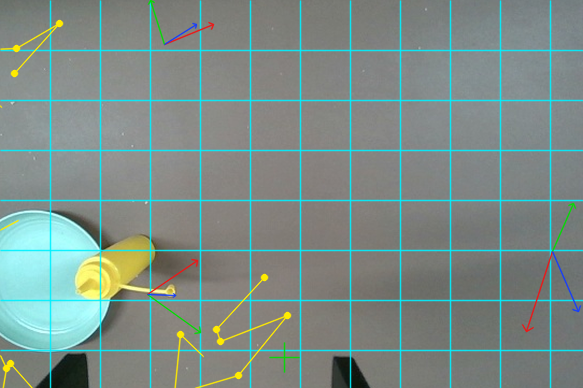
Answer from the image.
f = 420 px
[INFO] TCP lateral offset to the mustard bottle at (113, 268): 5 inches left
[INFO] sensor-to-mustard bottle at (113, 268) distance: 17 inches
